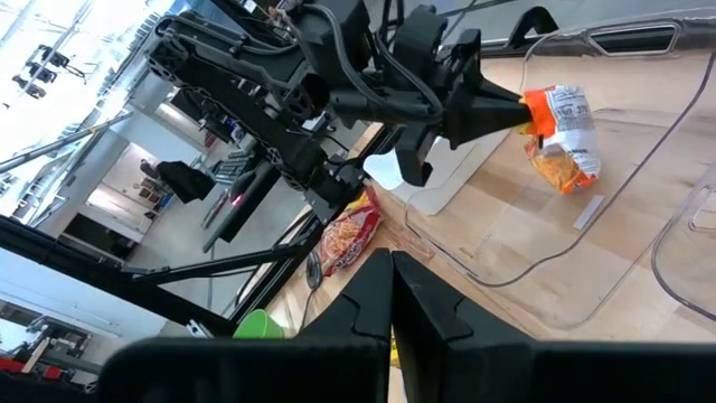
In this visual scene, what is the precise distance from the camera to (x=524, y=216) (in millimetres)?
404

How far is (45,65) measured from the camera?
3.722 m

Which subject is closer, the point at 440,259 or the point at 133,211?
the point at 440,259

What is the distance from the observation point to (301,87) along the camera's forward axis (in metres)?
0.389

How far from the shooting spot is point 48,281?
3.483 metres

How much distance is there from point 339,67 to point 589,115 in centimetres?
22.5

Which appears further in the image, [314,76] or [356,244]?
[356,244]

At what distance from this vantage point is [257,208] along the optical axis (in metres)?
1.219

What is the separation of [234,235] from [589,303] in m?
1.078

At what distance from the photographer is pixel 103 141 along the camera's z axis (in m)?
4.126

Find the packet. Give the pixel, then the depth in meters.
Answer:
[564, 142], 0.308 meters

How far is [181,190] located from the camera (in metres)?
3.991

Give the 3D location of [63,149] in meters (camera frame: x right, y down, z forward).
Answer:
(-3.258, -0.604, 3.966)

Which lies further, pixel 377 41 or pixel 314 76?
pixel 314 76

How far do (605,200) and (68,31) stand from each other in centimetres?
504.2

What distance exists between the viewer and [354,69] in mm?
326

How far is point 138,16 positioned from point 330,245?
15.210ft

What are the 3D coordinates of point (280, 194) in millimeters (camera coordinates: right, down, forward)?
(-263, -33, 1224)
